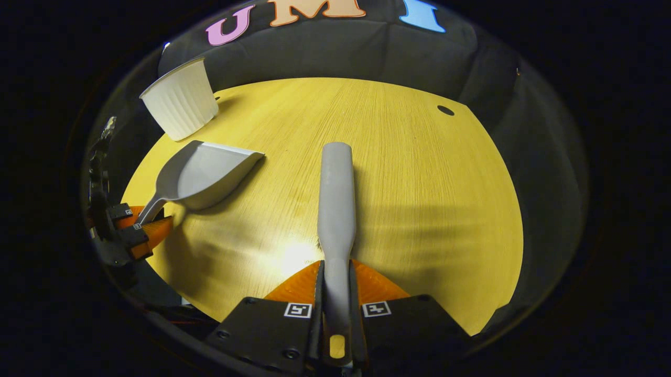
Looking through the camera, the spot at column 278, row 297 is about 8 cm away.
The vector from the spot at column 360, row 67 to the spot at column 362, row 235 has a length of 53 cm.
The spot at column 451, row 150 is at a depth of 24 cm.
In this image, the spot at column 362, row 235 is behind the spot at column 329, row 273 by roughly 6 cm.
